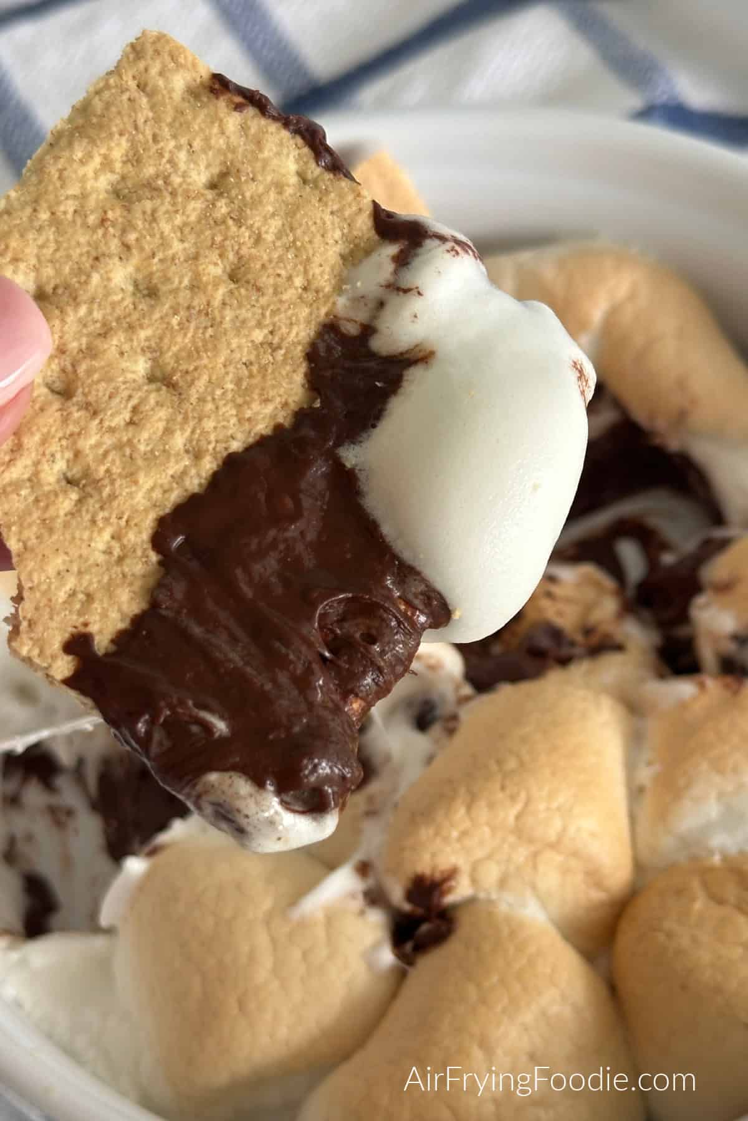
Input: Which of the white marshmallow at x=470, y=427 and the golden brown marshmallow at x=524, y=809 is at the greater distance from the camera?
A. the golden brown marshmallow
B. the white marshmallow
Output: A.
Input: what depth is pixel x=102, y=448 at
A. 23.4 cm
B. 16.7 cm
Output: B.
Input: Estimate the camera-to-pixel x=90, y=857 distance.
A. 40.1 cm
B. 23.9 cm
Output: B.
